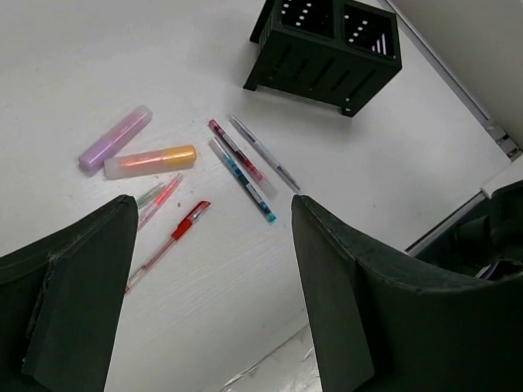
What left-right shift would put the TCP in line with the red pen at (182,228)? I need it in centimeters. 5.0 centimeters to the left, more or less.
What left-right shift would put the TCP in line with the lilac highlighter at (112,142)? I need it in centimeters. 14.2 centimeters to the left, more or less.
What left-right shift would put the TCP in line with the black compartmented box at (328,46)? I need it in centimeters. 13.5 centimeters to the right, more or less.
What's the approach-axis offset to the black compartmented box at (328,46) from the fingertips? I need it in centimeters. Close to 34.3 centimeters.
how far ahead along the gripper direction is the lilac highlighter at (112,142)
I need it in centimeters. I'd say 24.9 centimeters.
Would a 30 centimeters advance of the TCP along its approach vector fall short of the red pen at (182,228)? No
